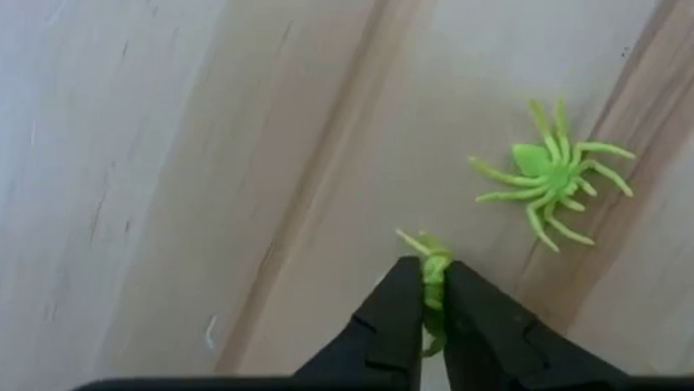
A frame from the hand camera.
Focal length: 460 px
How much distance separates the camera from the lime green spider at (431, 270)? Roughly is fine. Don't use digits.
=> Ninety-nine millimetres
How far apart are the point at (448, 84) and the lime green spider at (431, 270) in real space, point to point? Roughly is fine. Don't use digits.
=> Forty-one millimetres
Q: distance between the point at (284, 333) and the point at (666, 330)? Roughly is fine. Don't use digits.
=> Ninety millimetres
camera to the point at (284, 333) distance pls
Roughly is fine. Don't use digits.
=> One hundred thirteen millimetres
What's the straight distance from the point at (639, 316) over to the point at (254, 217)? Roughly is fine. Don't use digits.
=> Ninety-three millimetres
